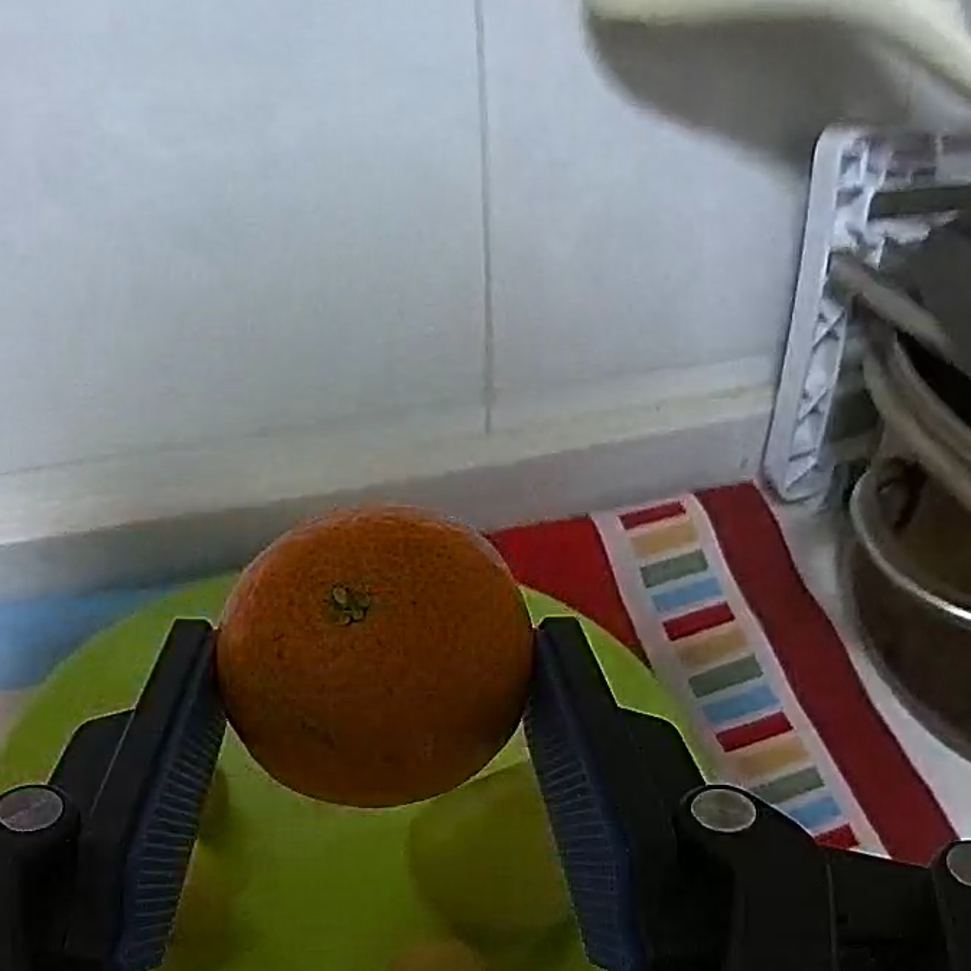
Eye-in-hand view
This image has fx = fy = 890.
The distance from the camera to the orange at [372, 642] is 10.1 centimetres.
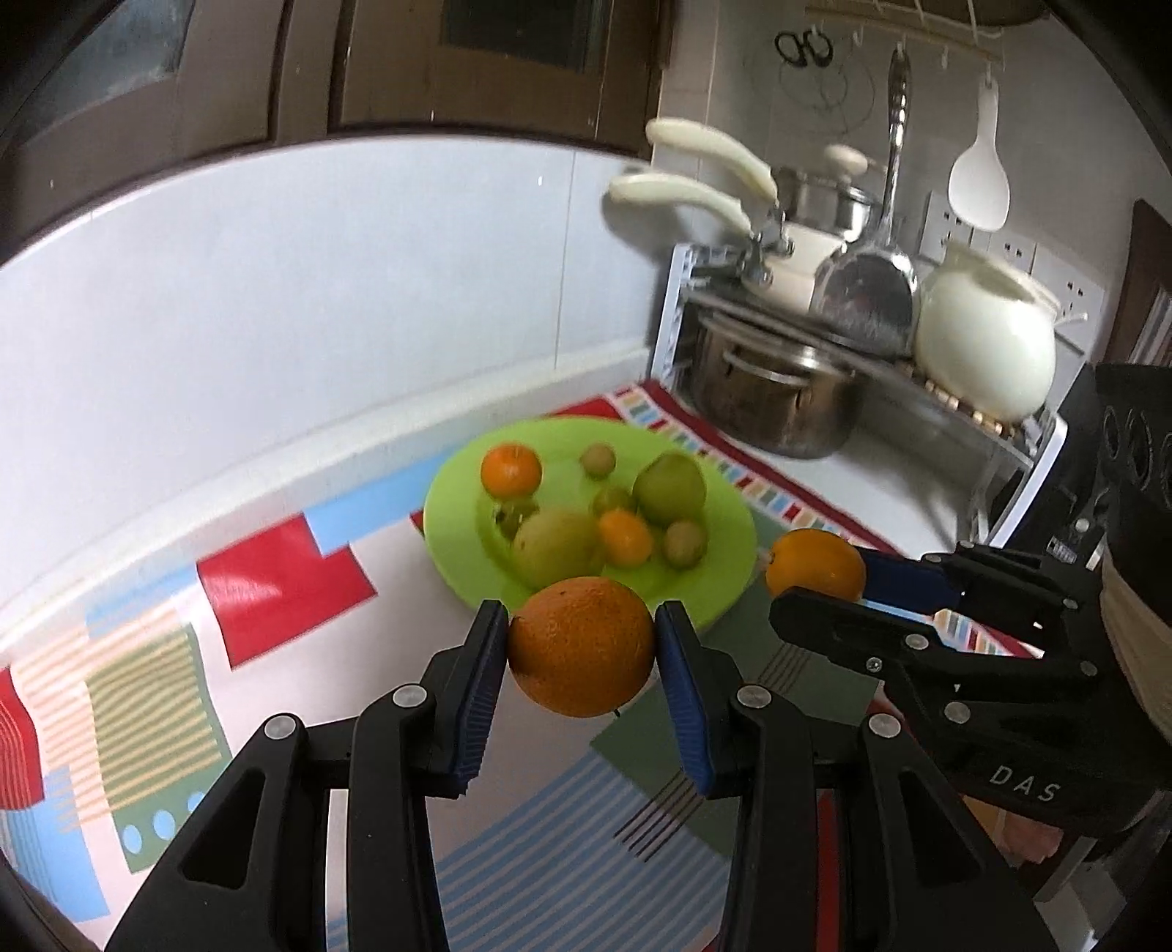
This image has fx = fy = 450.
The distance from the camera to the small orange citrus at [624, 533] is 26.2 centimetres.
